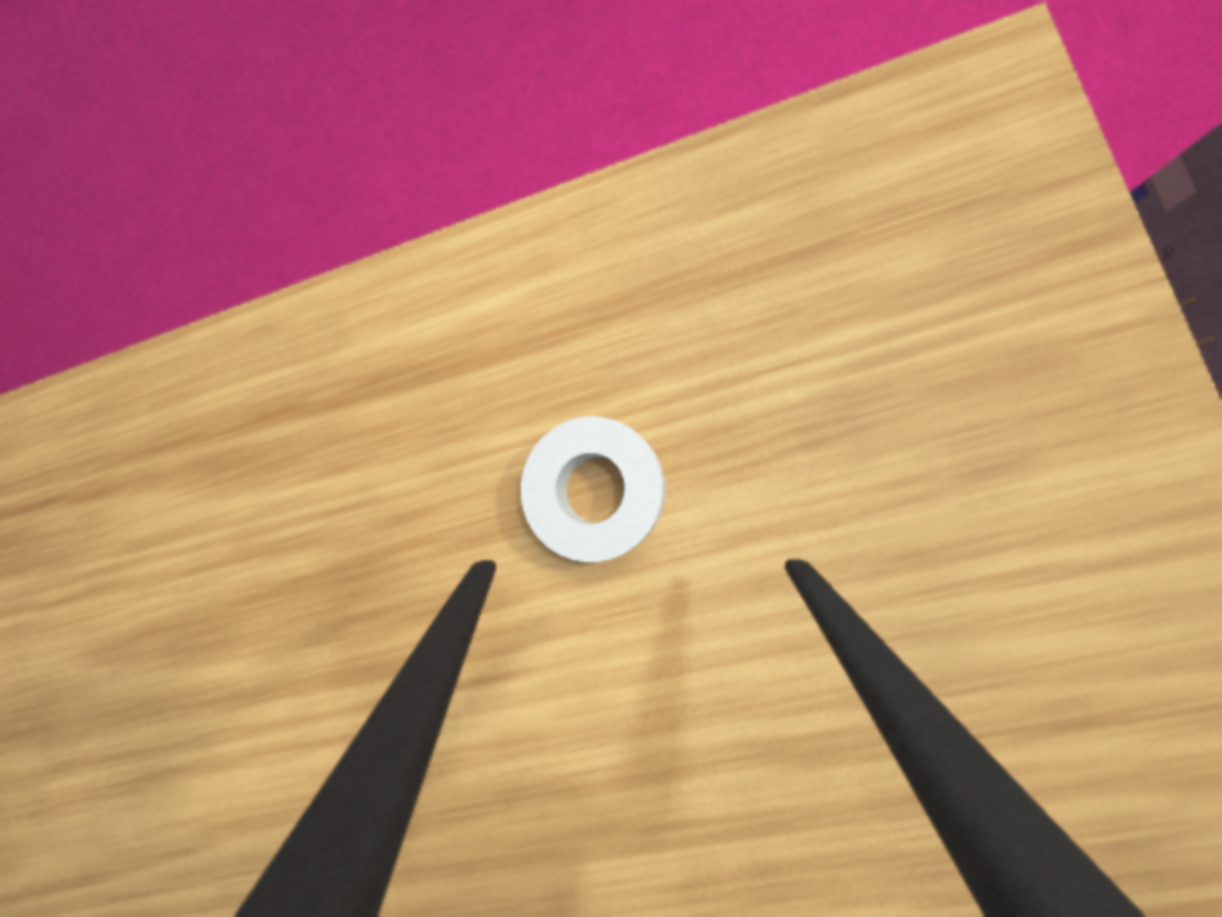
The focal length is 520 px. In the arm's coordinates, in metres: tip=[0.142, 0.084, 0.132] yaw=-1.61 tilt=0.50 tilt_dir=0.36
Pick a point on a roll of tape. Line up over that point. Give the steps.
Roll of tape: at (556, 474)
Spot straight below the gripper: (670, 542)
Gap right in the image: about -0.048 m
Gap up in the image: about 0.031 m
Image right, in the arm's axes = (cos(yaw), sin(yaw)) = (cos(-1.61), sin(-1.61)) = (-0.039, -0.999)
Image up, in the arm's axes = (-sin(yaw), cos(yaw)) = (0.999, -0.039)
Move = gap right * image right + gap up * image up = -0.048 * (-0.039, -0.999) + 0.031 * (0.999, -0.039) = (0.033, 0.047) m
Target = tip + move = (0.142, 0.084) + (0.033, 0.047) = (0.175, 0.131) m
Distance to move = sqrt(0.033^2 + 0.047^2) = 0.057 m
Already lined up (within 0.02 m)? 0.057 >= 0.02, so no
